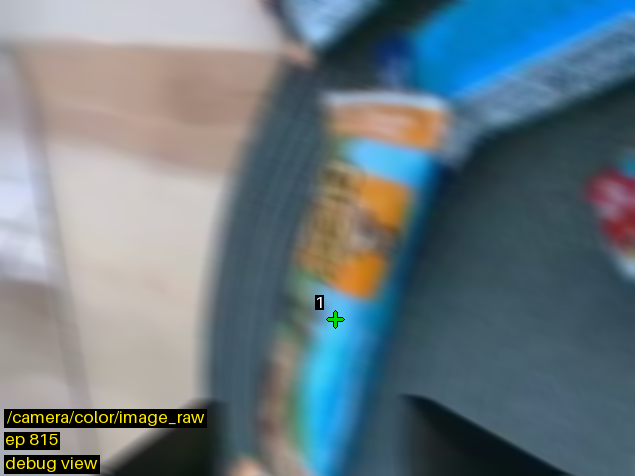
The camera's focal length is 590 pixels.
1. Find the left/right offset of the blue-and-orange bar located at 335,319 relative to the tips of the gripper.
Right by 0.9 centimeters
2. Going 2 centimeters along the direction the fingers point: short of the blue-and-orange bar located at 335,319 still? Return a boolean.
True
